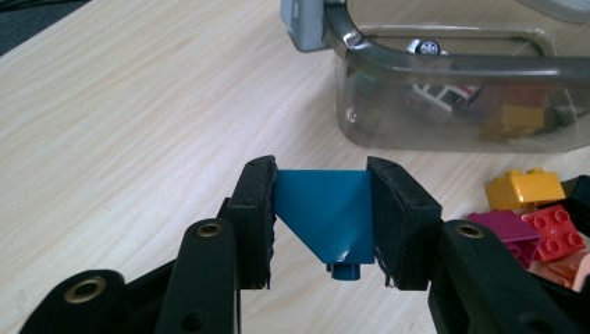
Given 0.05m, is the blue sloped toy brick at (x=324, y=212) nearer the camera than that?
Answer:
no
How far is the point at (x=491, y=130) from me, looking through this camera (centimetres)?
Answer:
approximately 19.3cm
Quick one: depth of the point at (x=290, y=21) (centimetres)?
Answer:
approximately 15.4cm
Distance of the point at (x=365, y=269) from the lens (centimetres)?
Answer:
approximately 21.9cm
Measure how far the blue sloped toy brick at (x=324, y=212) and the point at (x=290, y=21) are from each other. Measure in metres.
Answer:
approximately 0.104m
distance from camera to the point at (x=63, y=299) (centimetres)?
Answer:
approximately 5.5cm
